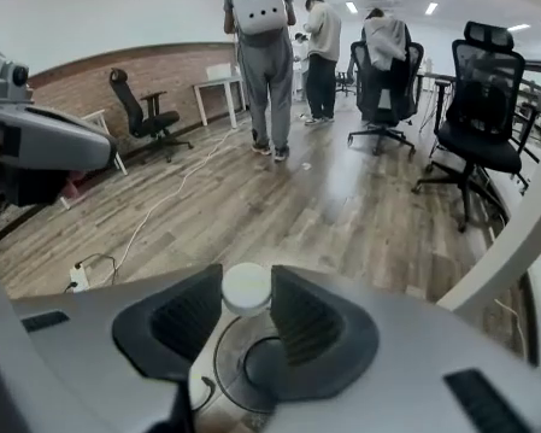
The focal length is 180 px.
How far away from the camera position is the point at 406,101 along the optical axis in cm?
108.9

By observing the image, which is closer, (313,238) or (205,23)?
(313,238)

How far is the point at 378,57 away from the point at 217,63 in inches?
112.48

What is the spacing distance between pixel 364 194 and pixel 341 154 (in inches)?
23.00

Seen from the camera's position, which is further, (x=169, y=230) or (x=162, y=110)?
(x=162, y=110)

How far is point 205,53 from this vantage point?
2.124 m

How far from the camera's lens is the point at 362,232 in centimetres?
91.9

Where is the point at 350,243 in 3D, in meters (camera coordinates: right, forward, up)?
(0.386, 0.880, -0.136)

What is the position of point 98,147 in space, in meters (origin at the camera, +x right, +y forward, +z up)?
(-0.111, 0.081, 0.039)

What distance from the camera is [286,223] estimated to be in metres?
1.009

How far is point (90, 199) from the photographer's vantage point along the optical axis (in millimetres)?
1273

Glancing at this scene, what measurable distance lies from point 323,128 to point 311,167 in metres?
1.059

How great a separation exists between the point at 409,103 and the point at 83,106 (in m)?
3.299

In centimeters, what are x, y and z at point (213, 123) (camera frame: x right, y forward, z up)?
(-97.1, 276.1, 159.3)

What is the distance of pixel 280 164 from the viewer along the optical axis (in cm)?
149.7

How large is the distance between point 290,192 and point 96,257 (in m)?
1.308

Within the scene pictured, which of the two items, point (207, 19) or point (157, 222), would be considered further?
point (207, 19)

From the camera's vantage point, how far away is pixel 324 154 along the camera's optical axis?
1.570 m

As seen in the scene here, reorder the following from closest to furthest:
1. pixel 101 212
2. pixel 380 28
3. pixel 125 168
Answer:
pixel 380 28, pixel 101 212, pixel 125 168

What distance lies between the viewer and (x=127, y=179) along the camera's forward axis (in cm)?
151.6

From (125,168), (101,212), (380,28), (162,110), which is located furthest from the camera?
(162,110)

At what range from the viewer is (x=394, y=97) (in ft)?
3.562

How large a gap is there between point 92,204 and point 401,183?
2565 millimetres
